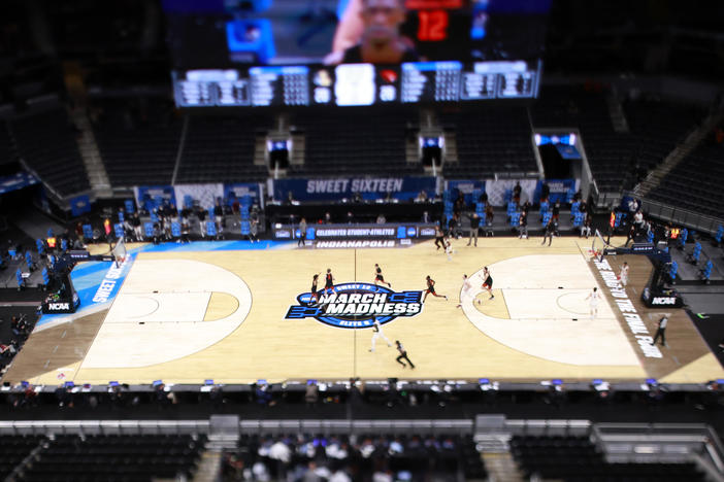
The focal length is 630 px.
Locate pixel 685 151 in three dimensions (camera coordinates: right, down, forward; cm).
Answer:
(1872, -517, 3662)

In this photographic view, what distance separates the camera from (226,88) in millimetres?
30953

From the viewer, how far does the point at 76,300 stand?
27578 millimetres

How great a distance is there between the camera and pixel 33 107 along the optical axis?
131 feet

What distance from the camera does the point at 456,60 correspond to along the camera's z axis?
3042 cm

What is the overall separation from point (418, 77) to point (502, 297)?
1152 centimetres

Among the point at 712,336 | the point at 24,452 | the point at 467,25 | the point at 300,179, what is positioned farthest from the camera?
the point at 300,179

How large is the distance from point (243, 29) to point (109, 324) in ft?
48.1

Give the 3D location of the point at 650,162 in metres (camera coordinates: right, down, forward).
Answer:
(16.82, -4.60, 36.91)

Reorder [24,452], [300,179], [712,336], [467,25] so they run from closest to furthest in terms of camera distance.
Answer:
[24,452], [712,336], [467,25], [300,179]

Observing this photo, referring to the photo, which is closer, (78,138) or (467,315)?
(467,315)

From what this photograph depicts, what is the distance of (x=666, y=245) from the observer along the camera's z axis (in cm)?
2930

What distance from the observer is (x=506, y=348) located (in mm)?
24281

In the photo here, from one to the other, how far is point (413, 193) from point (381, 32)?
31.1 feet

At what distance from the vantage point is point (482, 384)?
853 inches

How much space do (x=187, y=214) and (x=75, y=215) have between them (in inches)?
279

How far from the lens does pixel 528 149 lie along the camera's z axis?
3806cm

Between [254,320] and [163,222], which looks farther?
[163,222]

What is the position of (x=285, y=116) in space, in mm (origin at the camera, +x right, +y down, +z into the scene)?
(-4912, -7944, 40438)

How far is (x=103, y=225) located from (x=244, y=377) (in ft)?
54.1

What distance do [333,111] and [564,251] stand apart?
13.4 meters

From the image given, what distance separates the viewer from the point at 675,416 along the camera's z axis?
20922mm

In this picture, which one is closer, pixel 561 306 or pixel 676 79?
pixel 561 306
